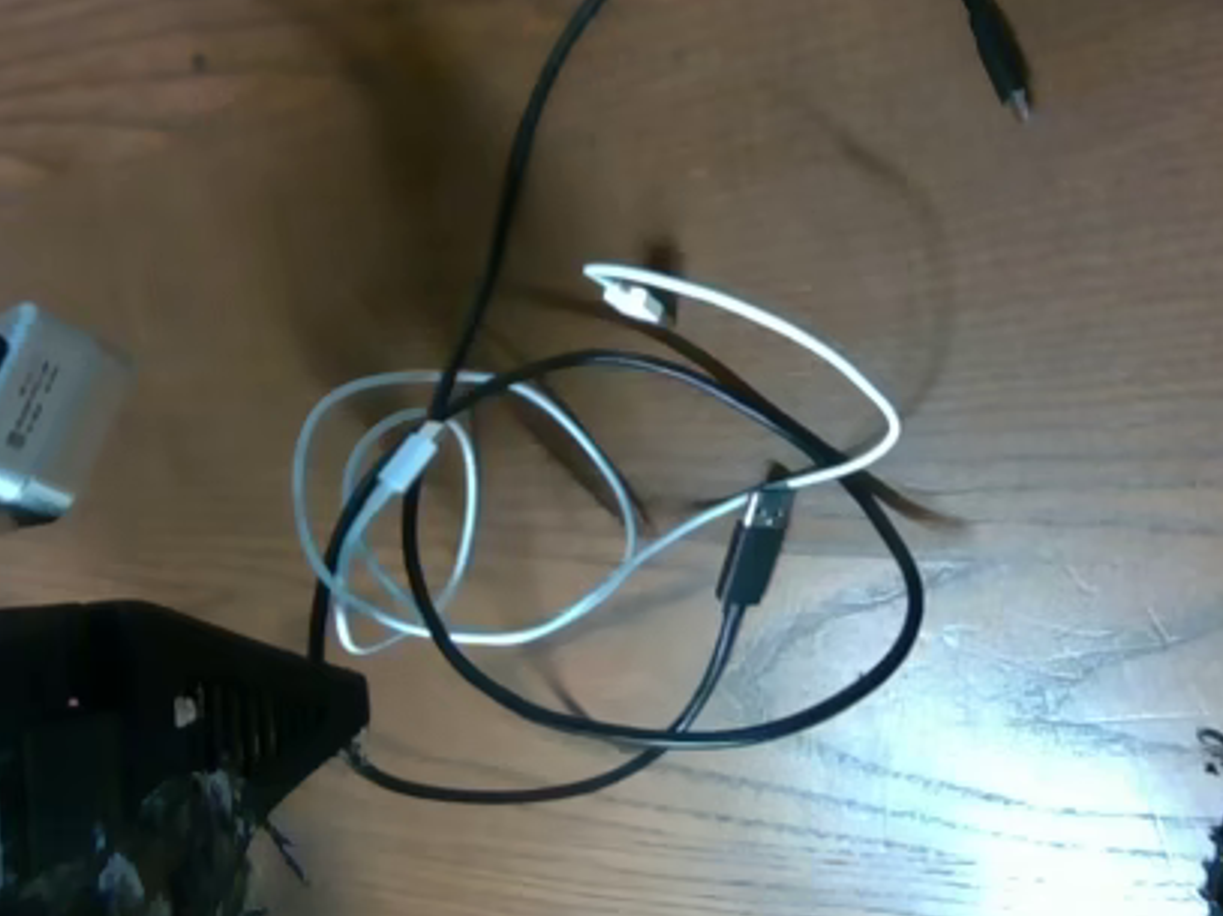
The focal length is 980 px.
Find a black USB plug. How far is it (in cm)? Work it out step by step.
Pixel: (758, 533)
Opposite edges: (733, 607), (775, 488)
Size in the image = sqrt((775 - 733)**2 + (607 - 488)**2) = 126 px
Physical size ~ 4.2 cm
Depth = focal length * physical size / size in the image = 980 * 4.2 / 126 = 32.7 cm
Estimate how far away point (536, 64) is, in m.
0.314
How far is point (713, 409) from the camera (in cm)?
31.4
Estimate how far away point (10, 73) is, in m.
0.400
